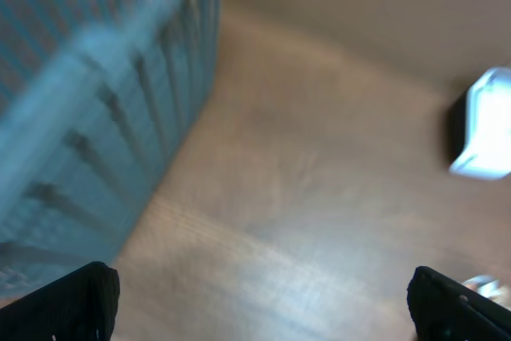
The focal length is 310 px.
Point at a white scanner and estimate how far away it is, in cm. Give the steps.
Pixel: (501, 124)
Edges: (493, 178), (496, 67)
Apparent span = √((496 - 493)² + (178 - 67)²) = 111 px
Physical span ≈ 16.3 cm
Distance from the camera = focal length × physical span / apparent span = 310 × 16.3 / 111 = 45.5 cm
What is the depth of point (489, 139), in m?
0.421
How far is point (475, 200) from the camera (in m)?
0.456
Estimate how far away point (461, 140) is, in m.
0.450
